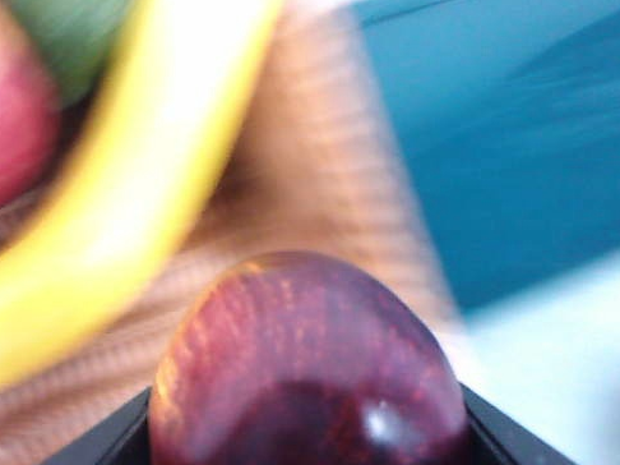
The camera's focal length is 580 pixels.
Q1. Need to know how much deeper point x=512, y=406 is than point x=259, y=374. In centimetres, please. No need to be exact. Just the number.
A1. 18

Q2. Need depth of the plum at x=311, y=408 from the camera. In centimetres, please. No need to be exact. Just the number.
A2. 9

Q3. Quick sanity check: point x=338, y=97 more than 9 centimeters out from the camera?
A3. Yes

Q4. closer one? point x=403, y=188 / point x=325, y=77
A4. point x=325, y=77

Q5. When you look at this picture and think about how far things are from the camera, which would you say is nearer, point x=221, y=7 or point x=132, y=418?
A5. point x=132, y=418

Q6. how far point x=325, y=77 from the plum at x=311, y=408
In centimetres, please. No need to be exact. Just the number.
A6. 15

